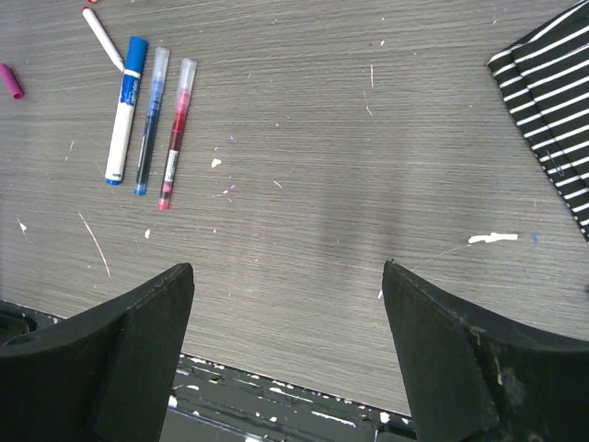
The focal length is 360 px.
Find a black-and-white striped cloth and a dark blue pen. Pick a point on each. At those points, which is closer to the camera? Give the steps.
Black-and-white striped cloth: at (540, 73), depth ~ 23.4 cm
Dark blue pen: at (162, 54), depth ~ 33.5 cm
Comparison: 23.4 < 33.5
Answer: black-and-white striped cloth
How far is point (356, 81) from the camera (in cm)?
28.2
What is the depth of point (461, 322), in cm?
8.3
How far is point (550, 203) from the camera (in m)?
0.243
